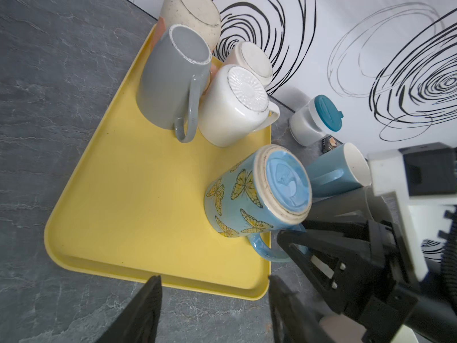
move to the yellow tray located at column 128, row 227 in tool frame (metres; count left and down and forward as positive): [+0.094, +0.056, +0.105]
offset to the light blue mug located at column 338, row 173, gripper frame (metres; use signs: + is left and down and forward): [-0.205, +0.051, +0.217]
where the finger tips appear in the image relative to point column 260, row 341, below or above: above
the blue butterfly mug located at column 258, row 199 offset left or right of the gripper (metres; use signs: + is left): -0.042
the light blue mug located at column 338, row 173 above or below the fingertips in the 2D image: above
